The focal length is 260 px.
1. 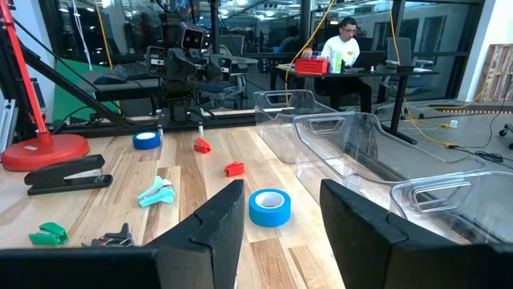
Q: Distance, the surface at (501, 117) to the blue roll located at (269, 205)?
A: 5.13 metres
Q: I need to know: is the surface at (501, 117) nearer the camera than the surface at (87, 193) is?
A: No
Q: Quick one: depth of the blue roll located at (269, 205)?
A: 0.37 metres
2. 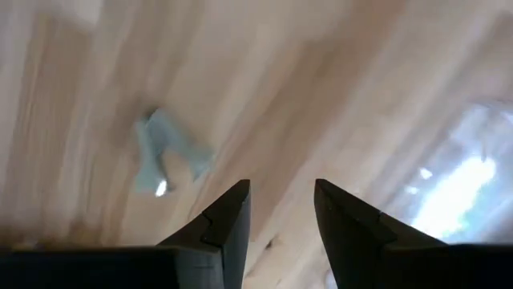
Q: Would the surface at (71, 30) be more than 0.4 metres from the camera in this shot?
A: No
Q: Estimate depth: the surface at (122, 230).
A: 0.22 metres
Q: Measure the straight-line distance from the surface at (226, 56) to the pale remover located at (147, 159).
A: 0.10 metres
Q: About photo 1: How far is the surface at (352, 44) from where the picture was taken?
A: 2.87 metres
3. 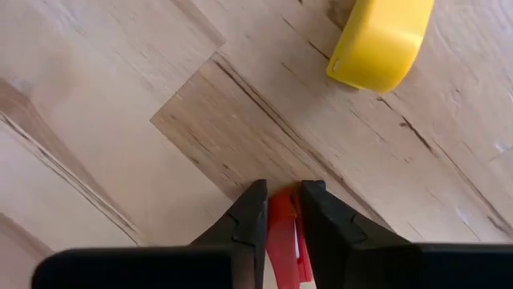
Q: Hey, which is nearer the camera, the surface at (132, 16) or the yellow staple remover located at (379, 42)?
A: The yellow staple remover located at (379, 42)
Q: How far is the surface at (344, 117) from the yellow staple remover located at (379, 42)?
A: 0.03 metres
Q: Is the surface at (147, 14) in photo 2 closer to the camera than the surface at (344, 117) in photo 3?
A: No
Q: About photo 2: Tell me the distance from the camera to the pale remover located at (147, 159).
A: 0.20 metres
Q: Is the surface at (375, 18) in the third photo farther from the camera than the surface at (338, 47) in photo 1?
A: No
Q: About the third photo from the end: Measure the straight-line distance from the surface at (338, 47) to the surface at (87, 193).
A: 2.88 metres
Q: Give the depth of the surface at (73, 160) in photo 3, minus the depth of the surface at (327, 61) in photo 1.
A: -2.66 metres
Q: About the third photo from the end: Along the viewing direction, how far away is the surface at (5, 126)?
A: 0.58 metres
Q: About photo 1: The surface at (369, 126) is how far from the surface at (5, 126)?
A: 0.78 metres
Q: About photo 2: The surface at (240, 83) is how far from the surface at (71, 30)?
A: 0.11 metres
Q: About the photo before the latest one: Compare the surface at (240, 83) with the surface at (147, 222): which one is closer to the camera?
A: The surface at (240, 83)
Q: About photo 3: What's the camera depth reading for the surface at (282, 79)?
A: 0.10 metres
